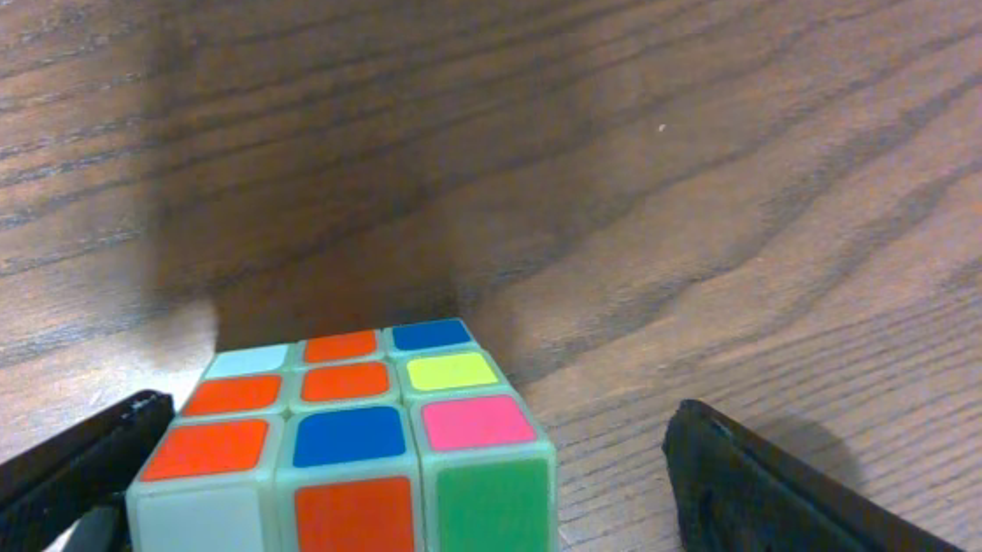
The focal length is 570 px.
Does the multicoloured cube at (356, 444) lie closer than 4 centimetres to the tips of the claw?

yes

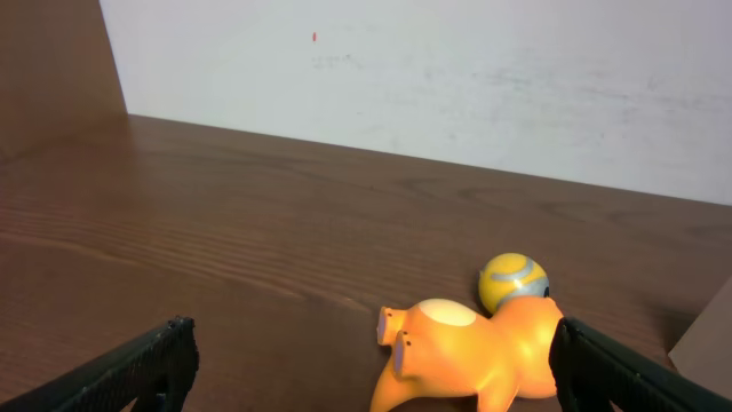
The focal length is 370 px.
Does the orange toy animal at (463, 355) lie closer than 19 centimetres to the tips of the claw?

yes

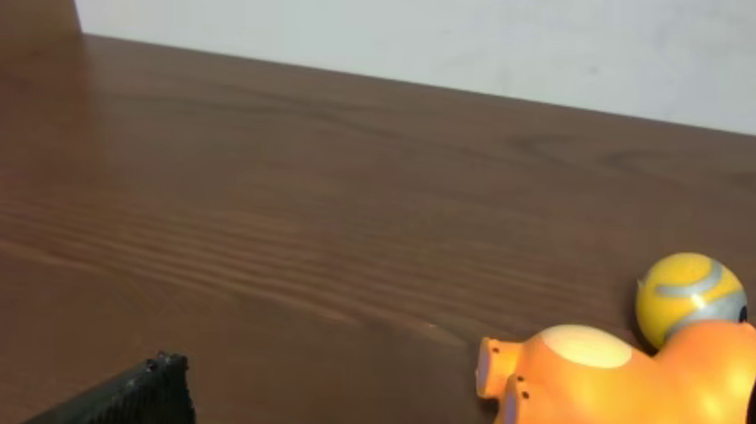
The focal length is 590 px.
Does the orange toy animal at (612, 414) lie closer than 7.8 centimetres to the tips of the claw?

no

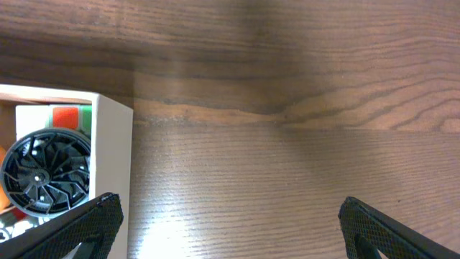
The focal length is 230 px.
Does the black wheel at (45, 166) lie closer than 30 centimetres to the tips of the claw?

yes

